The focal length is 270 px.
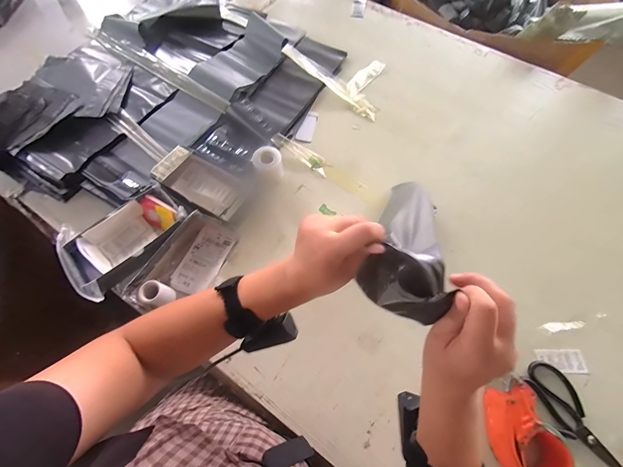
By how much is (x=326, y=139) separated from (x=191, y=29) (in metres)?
0.703

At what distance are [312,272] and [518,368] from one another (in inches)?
20.31

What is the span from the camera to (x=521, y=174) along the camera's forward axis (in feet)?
2.054

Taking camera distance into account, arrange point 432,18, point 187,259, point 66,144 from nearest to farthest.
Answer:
point 187,259, point 66,144, point 432,18

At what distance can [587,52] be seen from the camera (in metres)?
1.000

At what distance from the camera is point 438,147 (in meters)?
0.694

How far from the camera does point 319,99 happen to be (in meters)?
0.770

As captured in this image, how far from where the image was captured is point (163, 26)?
81.9 cm

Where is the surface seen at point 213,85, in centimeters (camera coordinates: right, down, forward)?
(-27.8, -42.0, 76.7)

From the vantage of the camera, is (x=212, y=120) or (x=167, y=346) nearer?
(x=167, y=346)

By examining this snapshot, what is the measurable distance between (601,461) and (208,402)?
2.208ft

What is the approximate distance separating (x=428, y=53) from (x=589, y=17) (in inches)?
25.92

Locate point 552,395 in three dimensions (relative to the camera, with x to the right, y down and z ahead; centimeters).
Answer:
(43.9, 29.5, 49.1)

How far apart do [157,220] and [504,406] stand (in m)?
0.734

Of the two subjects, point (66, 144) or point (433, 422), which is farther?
point (66, 144)

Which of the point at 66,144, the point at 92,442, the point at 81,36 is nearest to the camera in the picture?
the point at 92,442

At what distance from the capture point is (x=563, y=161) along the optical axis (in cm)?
62.4

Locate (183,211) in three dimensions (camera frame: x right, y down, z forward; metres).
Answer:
(-0.268, -0.046, 0.567)

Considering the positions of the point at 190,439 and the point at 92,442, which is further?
the point at 190,439

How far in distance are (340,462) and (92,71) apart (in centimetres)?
108.8

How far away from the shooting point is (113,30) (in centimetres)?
83.2

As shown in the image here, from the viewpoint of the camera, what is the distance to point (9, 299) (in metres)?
1.142

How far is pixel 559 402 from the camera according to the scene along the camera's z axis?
487 mm
